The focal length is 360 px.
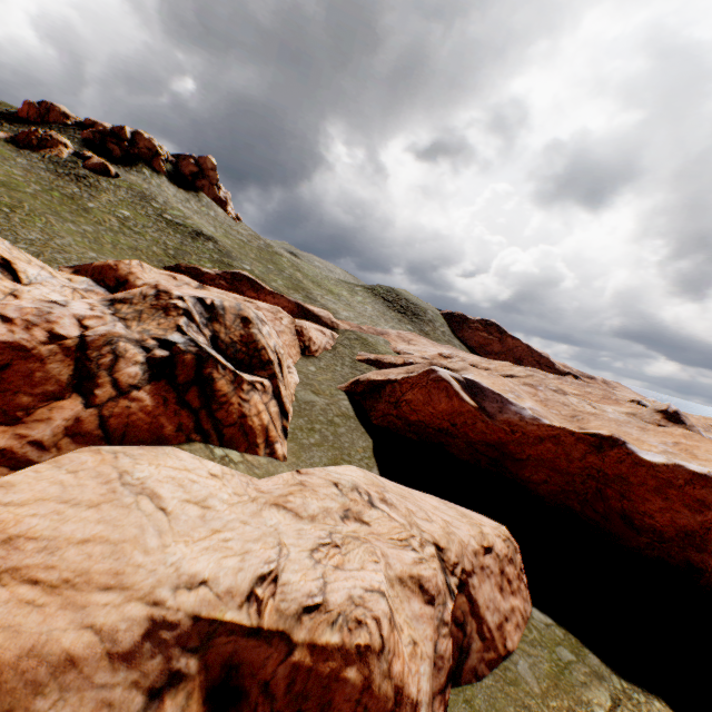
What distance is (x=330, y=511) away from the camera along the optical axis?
40.5ft

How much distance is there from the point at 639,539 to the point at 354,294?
49.1m

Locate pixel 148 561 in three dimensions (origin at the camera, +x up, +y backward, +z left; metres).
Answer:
(-5.04, -8.74, 5.10)

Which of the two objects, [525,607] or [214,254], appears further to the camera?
[214,254]

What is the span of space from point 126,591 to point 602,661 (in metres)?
18.4

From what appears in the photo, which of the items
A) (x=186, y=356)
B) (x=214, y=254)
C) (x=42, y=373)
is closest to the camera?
(x=42, y=373)

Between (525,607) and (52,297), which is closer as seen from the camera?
(525,607)

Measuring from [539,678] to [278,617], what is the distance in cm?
1143

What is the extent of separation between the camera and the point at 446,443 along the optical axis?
25.1 meters

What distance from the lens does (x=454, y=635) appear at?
12.0m

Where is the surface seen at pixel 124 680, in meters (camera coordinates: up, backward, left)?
(-6.29, -6.91, 4.50)

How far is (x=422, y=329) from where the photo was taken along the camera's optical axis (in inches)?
2366

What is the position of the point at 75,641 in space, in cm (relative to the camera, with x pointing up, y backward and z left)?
(-566, -706, 557)

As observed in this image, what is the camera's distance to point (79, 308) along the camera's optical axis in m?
13.9

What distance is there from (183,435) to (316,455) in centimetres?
760

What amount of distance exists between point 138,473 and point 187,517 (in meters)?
2.14

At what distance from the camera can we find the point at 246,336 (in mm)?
18891

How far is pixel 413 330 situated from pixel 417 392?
115ft

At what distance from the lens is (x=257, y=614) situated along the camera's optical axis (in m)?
8.13

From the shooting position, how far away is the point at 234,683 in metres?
7.38

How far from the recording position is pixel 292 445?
19.6 metres

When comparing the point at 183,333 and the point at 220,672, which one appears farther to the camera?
the point at 183,333

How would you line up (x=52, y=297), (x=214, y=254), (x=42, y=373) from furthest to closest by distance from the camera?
1. (x=214, y=254)
2. (x=52, y=297)
3. (x=42, y=373)
